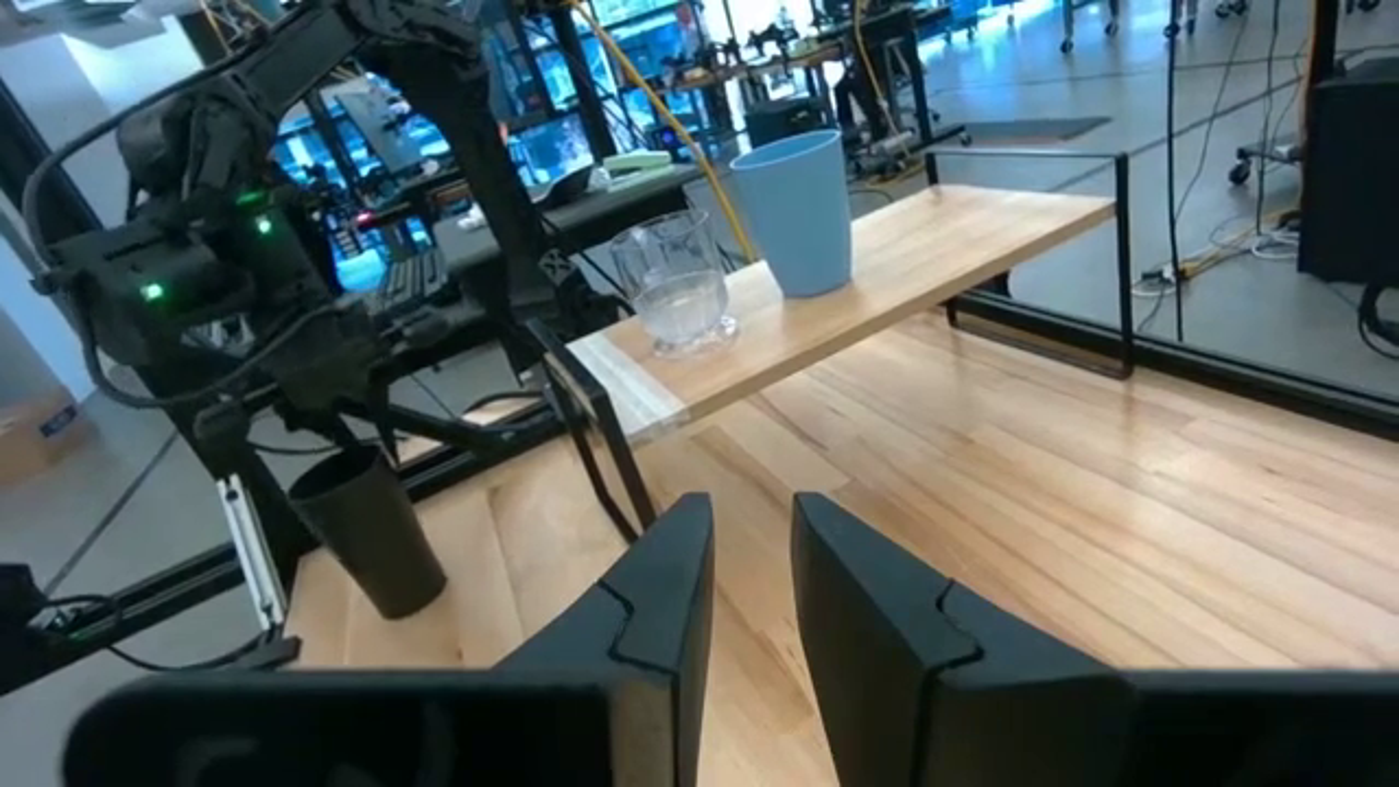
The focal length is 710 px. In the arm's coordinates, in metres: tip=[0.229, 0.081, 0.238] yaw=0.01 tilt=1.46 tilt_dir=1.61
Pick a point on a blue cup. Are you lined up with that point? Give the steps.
Blue cup: pixel (790, 175)
Where the gripper would land, going straight down: below the image
Error right in the image ~ 0.046 m
Error up in the image ~ 0.402 m
Image right, in the arm's axes = (cos(yaw), sin(yaw)) = (cos(0.01), sin(0.01)) = (1.000, 0.010)
Image up, in the arm's axes = (-sin(yaw), cos(yaw)) = (-0.010, 1.000)
Move = error right * image right + error up * image up = 0.046 * (1.000, 0.010) + 0.402 * (-0.010, 1.000) = (0.042, 0.402) m
New position = tip + move = (0.229, 0.081) + (0.042, 0.402) = (0.271, 0.483) m
Distance to move = sqrt(0.042**2 + 0.402**2) = 0.404 m
Lined up (within 0.02 m)? 0.404 >= 0.02, so no
